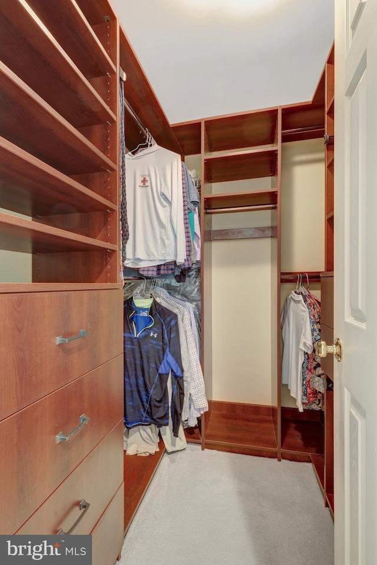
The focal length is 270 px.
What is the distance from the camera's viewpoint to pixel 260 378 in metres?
2.43

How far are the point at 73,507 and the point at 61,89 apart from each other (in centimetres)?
145

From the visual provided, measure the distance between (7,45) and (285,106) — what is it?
1.64 m

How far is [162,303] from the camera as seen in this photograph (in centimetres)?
199

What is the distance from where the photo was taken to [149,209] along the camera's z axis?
5.97 ft

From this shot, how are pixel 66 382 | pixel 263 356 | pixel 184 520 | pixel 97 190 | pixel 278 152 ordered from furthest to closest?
pixel 263 356 → pixel 278 152 → pixel 184 520 → pixel 97 190 → pixel 66 382

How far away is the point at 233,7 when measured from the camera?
52.0 inches

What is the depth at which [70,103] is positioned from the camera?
3.46ft

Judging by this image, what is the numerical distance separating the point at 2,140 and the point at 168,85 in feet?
5.23

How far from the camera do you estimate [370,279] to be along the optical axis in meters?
0.59

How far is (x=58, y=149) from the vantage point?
1.02 meters

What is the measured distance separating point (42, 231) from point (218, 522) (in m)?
1.63

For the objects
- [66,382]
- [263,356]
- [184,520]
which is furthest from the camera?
[263,356]

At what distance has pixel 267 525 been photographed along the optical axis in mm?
1389

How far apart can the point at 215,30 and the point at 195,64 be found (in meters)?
0.24

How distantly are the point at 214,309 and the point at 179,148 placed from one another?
1458mm

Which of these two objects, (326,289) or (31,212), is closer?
(31,212)

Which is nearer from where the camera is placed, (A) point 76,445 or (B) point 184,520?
(A) point 76,445

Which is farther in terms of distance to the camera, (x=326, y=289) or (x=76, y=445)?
(x=326, y=289)

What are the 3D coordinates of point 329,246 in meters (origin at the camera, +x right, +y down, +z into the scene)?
(0.79, -0.20, 1.52)

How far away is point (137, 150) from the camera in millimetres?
1964

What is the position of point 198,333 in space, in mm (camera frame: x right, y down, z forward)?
(83, 413, 2170)

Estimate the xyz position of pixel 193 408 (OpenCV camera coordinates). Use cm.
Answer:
(3, 86, 185)
